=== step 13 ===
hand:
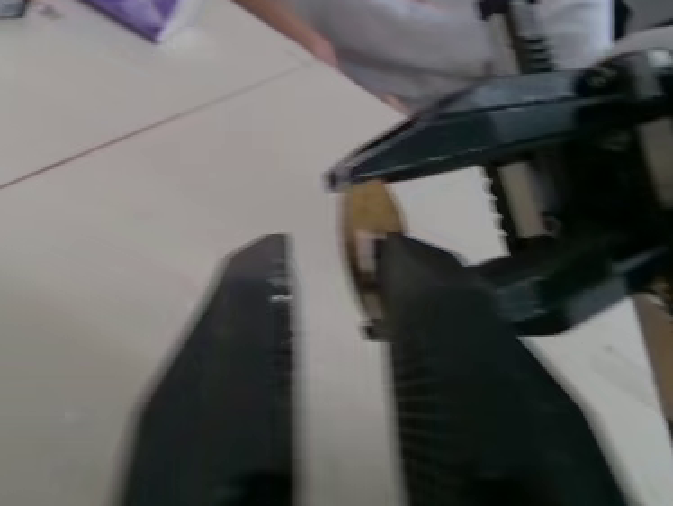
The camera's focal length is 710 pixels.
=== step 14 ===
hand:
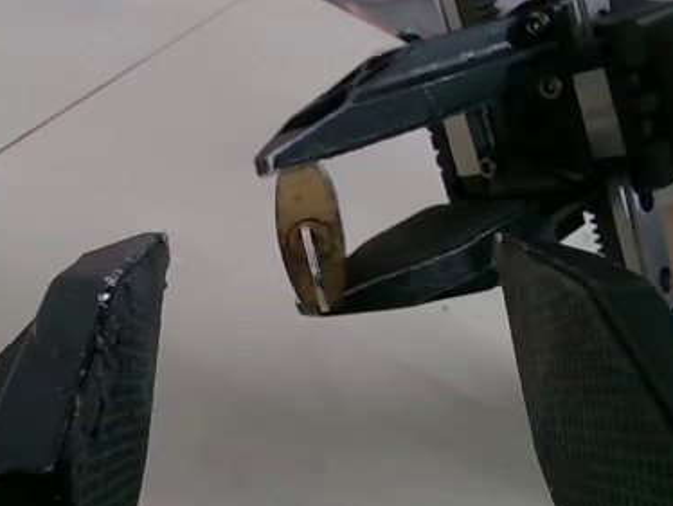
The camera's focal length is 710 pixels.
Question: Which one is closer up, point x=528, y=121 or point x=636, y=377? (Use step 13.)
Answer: point x=528, y=121

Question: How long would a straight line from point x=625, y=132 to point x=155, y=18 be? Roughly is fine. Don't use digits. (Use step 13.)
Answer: forty-four centimetres

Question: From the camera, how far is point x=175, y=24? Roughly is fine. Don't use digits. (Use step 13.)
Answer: fifty-five centimetres

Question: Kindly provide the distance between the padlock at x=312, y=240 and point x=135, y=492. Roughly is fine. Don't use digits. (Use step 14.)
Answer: five centimetres

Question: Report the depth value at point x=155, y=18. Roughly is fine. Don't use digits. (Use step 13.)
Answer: fifty-three centimetres

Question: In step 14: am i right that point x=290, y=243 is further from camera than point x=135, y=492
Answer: yep

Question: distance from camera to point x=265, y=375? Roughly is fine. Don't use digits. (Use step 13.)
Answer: seven centimetres

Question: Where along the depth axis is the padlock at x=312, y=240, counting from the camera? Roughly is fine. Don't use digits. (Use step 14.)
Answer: twelve centimetres

